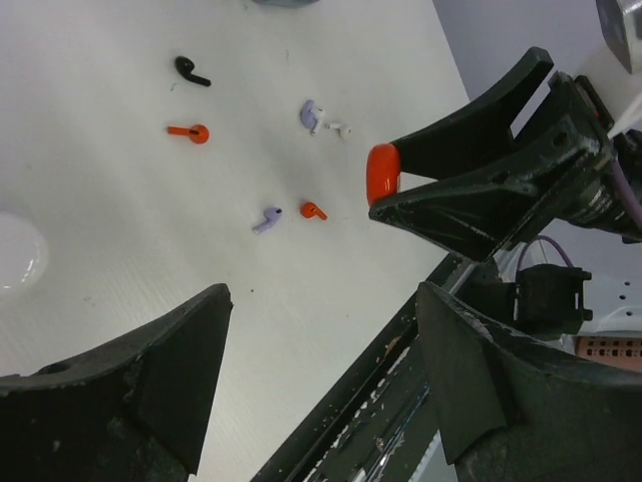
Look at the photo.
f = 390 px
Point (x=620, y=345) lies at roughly 0.773 metres from the camera.
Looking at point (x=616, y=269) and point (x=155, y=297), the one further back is point (x=616, y=269).
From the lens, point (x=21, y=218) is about 0.227 metres away.
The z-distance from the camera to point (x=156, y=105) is 0.303 metres.
